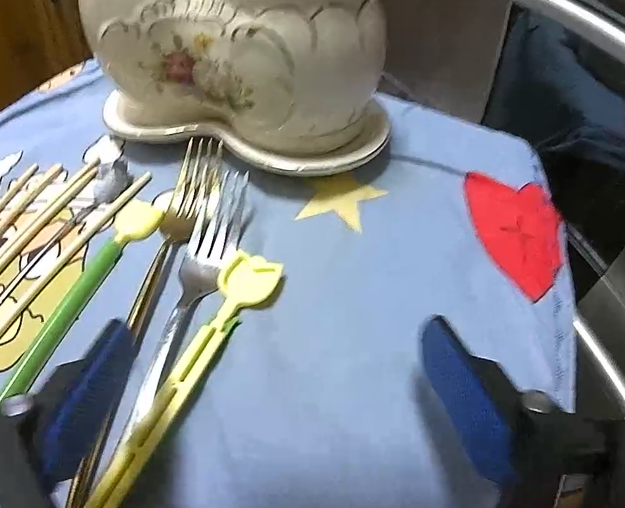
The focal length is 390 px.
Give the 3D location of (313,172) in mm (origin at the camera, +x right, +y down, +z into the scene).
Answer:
(1, -39, 187)

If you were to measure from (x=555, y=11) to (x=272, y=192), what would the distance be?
0.749 ft

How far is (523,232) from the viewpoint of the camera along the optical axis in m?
0.193

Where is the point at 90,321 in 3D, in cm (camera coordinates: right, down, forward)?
(-9.8, 3.2, 15.2)

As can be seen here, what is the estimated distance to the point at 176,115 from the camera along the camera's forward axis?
20.4 centimetres

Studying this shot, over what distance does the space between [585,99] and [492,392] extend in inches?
15.20

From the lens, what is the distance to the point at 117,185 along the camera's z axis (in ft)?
0.663

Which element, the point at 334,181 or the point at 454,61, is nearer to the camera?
the point at 334,181

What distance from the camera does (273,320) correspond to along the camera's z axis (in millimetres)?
159

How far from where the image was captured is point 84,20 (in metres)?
0.155

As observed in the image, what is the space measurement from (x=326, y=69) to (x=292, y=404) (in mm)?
134

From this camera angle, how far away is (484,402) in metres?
0.076

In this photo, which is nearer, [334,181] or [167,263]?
[167,263]

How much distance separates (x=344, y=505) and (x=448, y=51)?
1.324 feet

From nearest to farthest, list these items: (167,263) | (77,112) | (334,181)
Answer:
(167,263), (334,181), (77,112)

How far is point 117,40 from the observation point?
0.155 meters

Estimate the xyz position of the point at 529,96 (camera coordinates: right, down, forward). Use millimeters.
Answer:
(248, -168, 363)

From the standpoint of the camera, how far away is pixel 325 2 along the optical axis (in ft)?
0.436

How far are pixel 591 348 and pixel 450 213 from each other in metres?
0.190

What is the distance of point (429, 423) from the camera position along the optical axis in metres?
0.133

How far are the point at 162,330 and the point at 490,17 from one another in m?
0.361

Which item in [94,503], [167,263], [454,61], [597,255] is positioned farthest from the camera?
[454,61]

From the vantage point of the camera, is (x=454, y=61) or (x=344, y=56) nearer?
(x=344, y=56)
